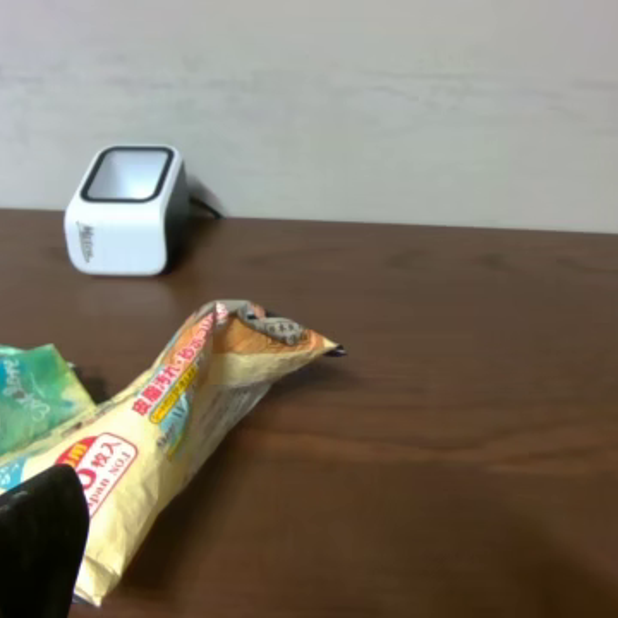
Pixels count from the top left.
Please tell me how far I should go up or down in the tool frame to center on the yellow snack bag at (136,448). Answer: down 8.0 cm
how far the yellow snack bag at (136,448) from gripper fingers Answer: approx. 16.9 cm
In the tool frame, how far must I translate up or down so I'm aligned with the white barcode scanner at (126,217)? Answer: down 5.5 cm
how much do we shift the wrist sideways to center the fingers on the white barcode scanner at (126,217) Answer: left 20.0 cm
